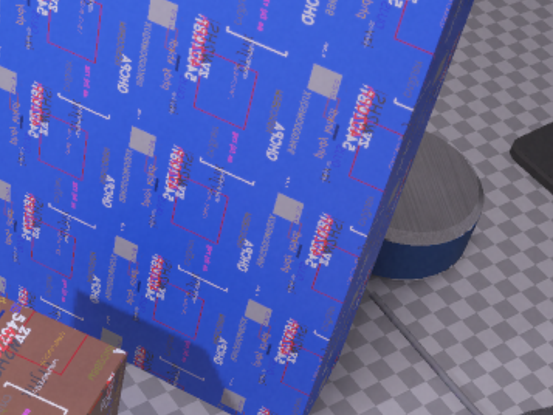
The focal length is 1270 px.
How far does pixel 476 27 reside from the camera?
0.80 m

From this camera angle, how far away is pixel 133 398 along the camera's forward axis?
556mm

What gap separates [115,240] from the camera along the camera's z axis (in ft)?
1.70

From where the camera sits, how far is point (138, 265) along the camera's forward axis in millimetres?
523

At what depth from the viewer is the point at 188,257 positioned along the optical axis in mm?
507

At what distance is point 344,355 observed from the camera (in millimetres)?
597

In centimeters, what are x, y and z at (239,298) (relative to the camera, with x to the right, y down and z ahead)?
(-1.5, 3.6, 50.9)

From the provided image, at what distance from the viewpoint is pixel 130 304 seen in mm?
541

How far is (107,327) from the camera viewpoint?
558 mm

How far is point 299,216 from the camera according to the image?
0.47 metres
